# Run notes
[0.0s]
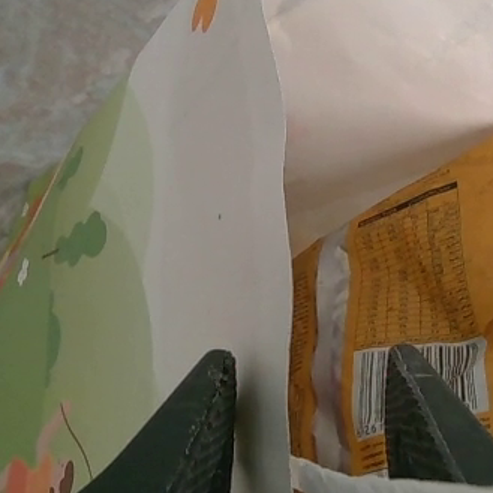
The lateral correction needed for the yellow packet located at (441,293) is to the right.
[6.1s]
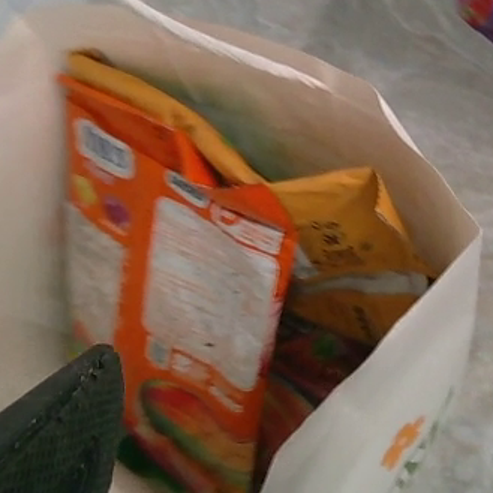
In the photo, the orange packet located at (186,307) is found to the left of the gripper.
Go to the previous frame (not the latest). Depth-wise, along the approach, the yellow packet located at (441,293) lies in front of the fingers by 8.5 cm.
